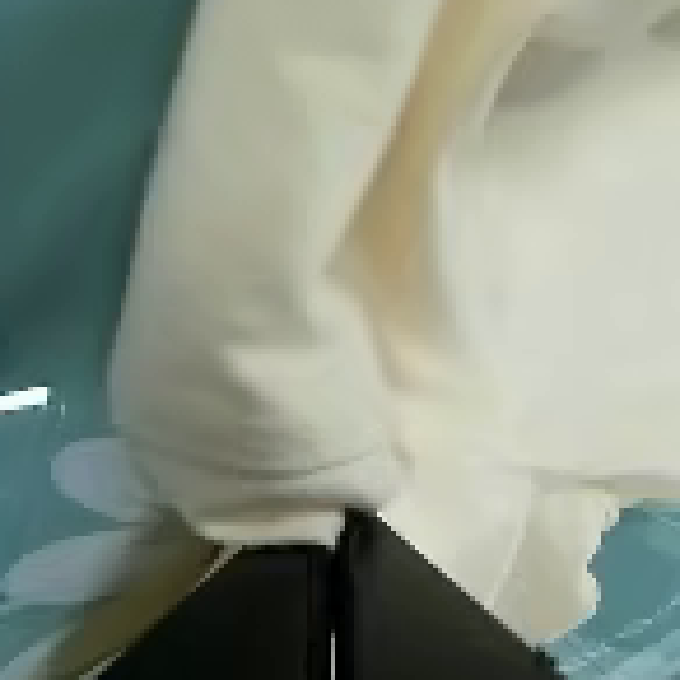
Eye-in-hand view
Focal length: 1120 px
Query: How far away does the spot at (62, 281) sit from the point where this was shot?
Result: 0.155 m.
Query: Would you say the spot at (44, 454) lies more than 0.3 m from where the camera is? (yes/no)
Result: No.
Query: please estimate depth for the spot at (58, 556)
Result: 0.182 m.
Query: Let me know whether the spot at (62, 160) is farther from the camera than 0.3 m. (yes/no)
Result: No.
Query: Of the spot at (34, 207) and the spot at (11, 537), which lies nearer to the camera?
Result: The spot at (34, 207).
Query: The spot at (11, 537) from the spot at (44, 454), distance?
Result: 0.016 m.
